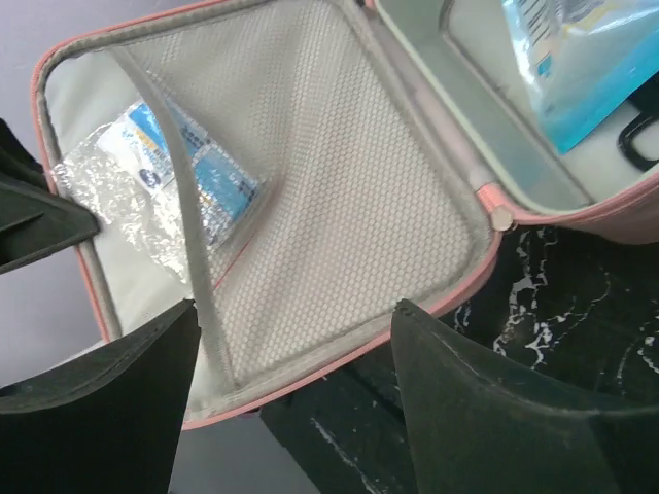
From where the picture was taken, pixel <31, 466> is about 55 mm away.
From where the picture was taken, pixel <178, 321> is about 121 mm away.
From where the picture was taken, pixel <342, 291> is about 221 mm away.
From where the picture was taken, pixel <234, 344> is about 229 mm away.
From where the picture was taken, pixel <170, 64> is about 254 mm away.
